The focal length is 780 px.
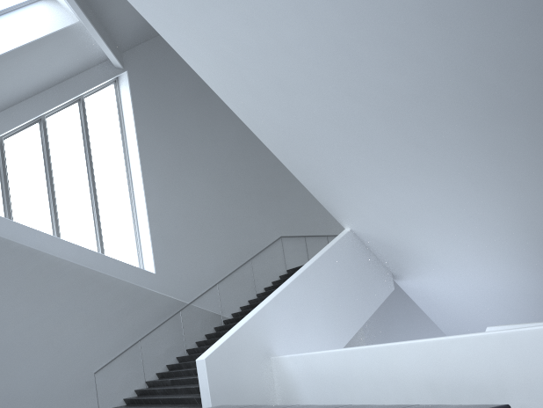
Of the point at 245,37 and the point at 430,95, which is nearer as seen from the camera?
the point at 430,95

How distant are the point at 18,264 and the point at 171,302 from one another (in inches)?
182

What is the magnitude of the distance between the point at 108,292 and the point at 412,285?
7809mm

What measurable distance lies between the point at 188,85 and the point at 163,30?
934 centimetres

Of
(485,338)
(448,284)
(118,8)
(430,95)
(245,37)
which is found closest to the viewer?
(485,338)

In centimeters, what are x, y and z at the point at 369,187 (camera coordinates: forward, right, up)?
(1561, 194, 31)

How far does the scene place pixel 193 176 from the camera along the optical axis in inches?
913

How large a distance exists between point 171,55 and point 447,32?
586 inches

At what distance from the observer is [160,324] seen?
21.0 m

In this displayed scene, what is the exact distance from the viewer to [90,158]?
70.0ft

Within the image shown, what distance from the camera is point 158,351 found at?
20793 millimetres

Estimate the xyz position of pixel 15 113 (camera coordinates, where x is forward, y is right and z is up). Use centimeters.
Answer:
(1950, -642, 225)

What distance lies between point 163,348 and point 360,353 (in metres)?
9.82

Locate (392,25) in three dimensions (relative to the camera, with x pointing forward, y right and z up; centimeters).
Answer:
(1047, 158, 233)

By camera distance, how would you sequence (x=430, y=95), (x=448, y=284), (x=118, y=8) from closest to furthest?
(x=430, y=95)
(x=448, y=284)
(x=118, y=8)

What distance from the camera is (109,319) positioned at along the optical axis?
19966 mm

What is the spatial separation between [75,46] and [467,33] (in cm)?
1275

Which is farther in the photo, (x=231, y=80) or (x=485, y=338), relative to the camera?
(x=231, y=80)

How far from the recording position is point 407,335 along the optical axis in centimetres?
2495

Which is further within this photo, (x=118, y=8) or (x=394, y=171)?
(x=118, y=8)

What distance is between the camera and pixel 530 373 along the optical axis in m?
9.28

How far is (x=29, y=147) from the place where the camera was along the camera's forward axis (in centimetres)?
2025

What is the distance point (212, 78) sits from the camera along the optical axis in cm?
1527
